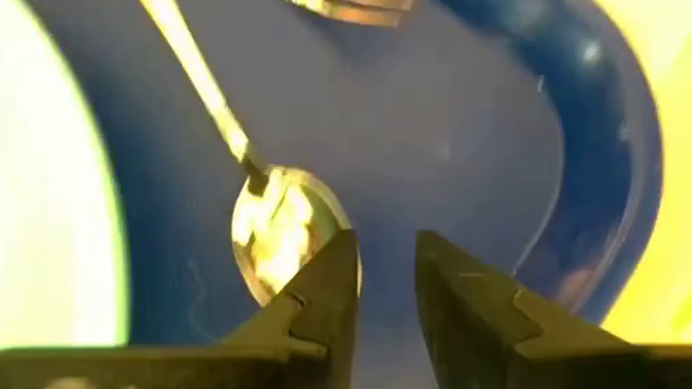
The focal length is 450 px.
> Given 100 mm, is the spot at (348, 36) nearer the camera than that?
No
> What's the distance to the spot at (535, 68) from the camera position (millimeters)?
154 mm
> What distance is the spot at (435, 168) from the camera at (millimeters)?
152 mm
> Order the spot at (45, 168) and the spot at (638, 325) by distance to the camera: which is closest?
The spot at (45, 168)
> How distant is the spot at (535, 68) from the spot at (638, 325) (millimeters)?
94 mm
